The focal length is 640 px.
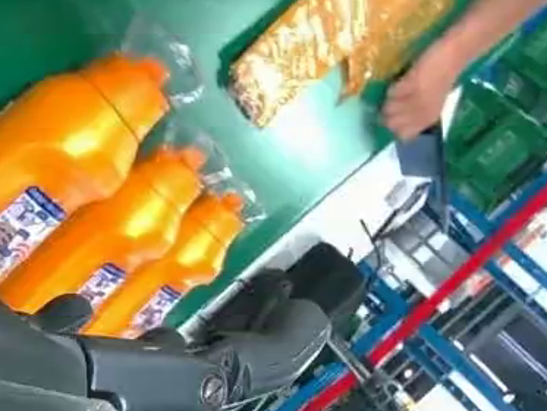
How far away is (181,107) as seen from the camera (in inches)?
18.88

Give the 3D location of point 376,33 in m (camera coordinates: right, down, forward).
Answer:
(0.091, -0.158, 0.593)

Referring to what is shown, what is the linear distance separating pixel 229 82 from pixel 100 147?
7.23 inches

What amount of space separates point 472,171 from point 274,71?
96.17 inches

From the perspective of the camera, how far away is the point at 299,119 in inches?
25.21

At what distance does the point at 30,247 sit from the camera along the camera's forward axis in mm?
364

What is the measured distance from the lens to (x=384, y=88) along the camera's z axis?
72.6 centimetres

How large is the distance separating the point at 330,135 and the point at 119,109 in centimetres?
41.7

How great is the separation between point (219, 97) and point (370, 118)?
311 mm

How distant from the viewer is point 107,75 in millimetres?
347

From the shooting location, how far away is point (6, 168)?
31.9 cm

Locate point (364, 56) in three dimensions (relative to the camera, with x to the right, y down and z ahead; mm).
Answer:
(84, -142, 617)

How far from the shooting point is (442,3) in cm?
64.0

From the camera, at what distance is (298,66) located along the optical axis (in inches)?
20.97

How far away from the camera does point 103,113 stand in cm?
33.6

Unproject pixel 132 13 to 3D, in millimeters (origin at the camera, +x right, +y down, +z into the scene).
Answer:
(-83, -114, 363)
